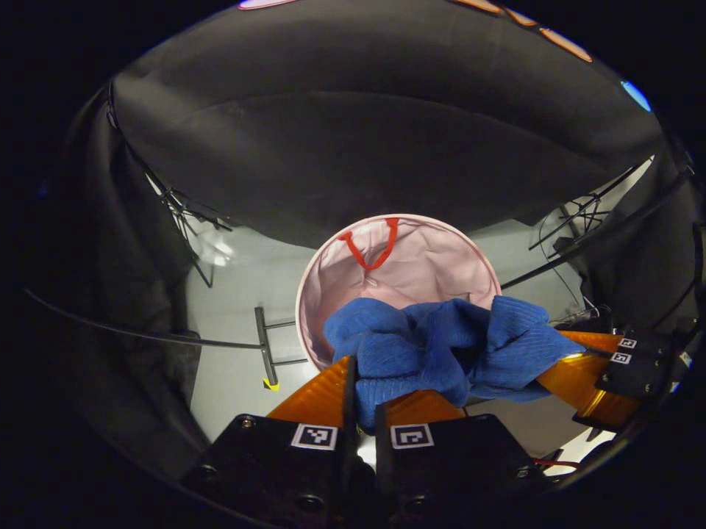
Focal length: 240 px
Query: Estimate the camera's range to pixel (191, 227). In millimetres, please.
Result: approx. 890 millimeters
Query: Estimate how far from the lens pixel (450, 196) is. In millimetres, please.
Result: approx. 576 millimeters
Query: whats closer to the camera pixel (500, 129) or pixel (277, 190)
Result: pixel (500, 129)
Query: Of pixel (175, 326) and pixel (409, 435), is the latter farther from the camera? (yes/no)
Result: no
